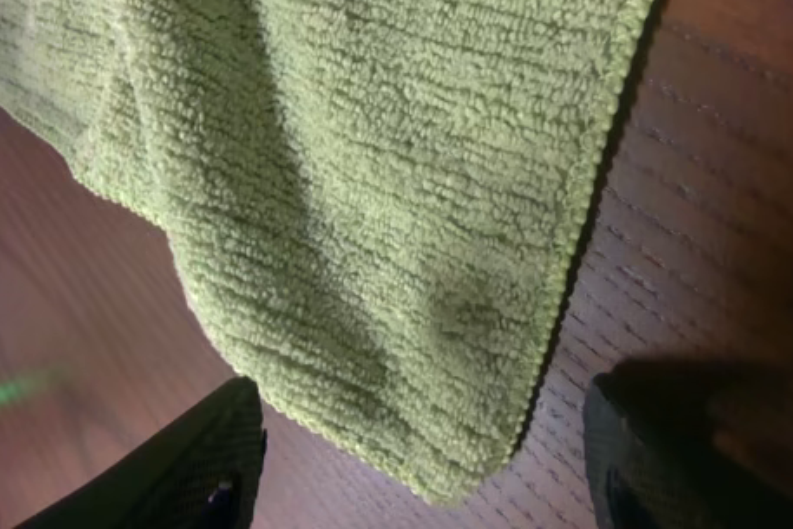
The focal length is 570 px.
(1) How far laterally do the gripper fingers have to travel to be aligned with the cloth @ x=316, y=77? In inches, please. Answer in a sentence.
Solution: The lateral move that lines the hand up with the cloth @ x=316, y=77 is 0.8 in left.
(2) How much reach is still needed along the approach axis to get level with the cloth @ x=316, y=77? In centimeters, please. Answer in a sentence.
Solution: In the gripper's forward direction, the gap from the tips to the cloth @ x=316, y=77 measures 4.4 cm.
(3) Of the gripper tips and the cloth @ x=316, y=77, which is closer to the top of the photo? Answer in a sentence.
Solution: The cloth @ x=316, y=77 is closer to the top edge than the gripper tips.
